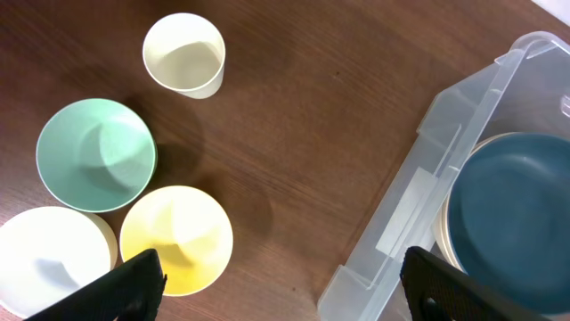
<question>If the gripper is at the image centre, which way, right or left, must it move in the image to reach the container near 511,98?</question>
<answer>right</answer>
<question>From the camera's point of view, which way should the gripper move to get away from the green cup, right or left?</question>
<answer>right</answer>
<question>Which side of the gripper, from the camera's view, would a correct description put the green cup on, left or right?</question>
<answer>left</answer>
